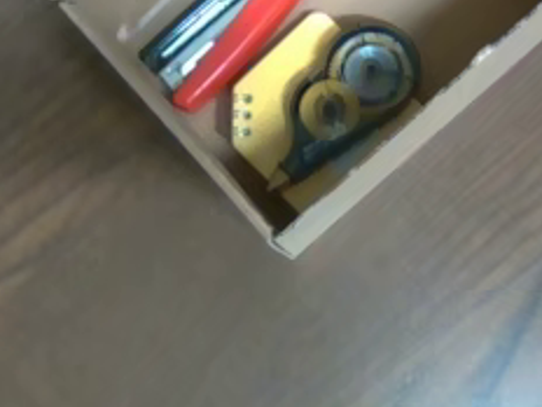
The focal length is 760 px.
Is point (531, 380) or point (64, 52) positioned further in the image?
point (64, 52)

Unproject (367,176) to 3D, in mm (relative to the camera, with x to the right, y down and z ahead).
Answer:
(38, -10, 304)

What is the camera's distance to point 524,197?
0.38 m

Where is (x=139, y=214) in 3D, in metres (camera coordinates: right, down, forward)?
(-0.070, 0.006, 0.402)

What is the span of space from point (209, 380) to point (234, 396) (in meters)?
0.02

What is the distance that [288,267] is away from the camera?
38.8 centimetres

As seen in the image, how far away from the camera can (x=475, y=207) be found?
1.252ft

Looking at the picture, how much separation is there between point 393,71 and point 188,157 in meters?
0.11

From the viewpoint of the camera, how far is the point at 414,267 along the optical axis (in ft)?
1.25

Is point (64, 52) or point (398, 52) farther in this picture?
point (64, 52)

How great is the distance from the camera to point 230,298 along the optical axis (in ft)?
1.28

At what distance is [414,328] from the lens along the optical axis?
1.235ft

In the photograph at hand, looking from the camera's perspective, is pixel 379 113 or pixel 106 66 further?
pixel 106 66

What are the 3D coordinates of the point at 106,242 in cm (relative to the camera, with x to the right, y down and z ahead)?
(-8.8, 2.1, 40.2)

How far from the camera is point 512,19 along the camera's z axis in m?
0.39

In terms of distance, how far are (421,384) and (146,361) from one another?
0.14 metres

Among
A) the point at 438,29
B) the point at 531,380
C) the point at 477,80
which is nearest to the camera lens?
the point at 477,80

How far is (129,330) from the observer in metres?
0.39

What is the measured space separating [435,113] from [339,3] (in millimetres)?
125

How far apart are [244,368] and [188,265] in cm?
6.1

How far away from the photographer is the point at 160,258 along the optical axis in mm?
397

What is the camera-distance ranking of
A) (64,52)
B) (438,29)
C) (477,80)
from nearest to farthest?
(477,80), (438,29), (64,52)

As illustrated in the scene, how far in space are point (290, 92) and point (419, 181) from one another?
0.257 feet
